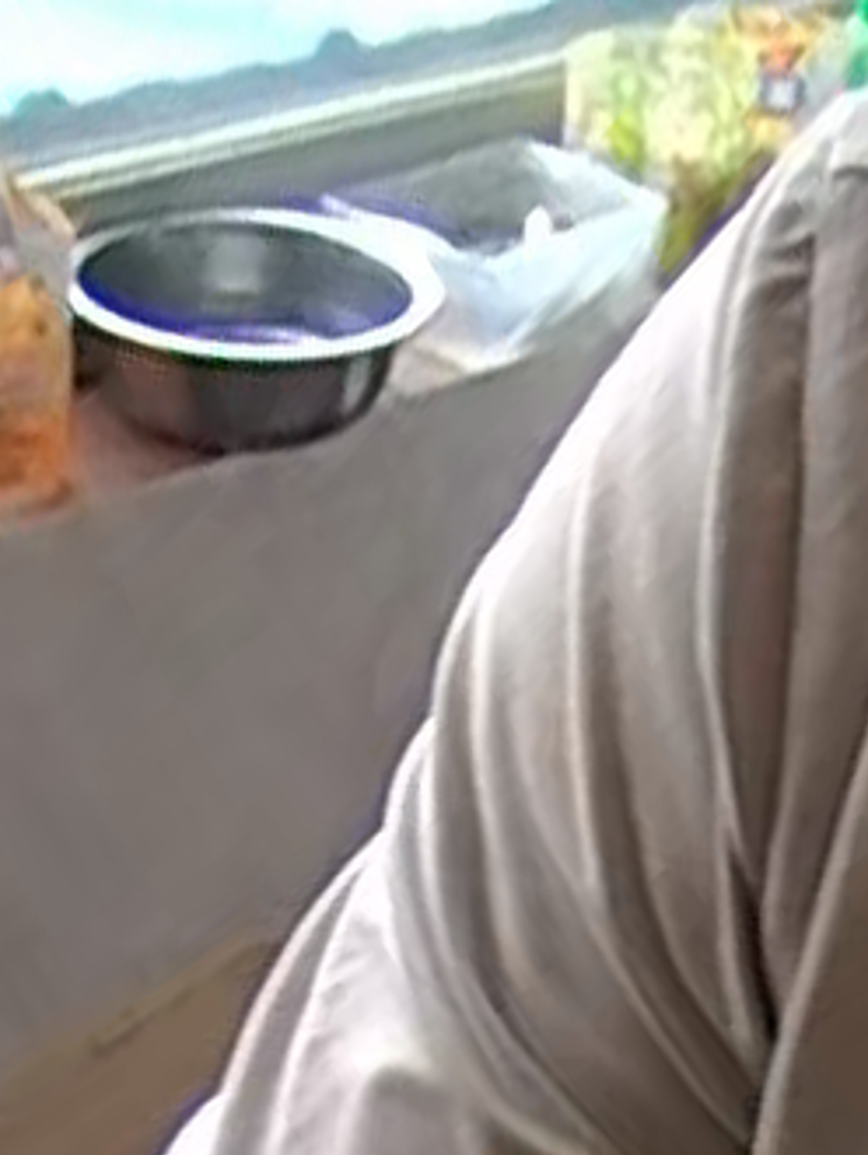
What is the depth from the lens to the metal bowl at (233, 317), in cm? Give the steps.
Edges: (69, 300), (445, 300)
Actual size across the view ~ 18.9 cm
Size in pixels = 445 - 69 = 376 px
Focal length ~ 2390 px
Distance from the camera = focal length * actual size / size in pixels = 2390 * 18.9 / 376 = 120.1 cm
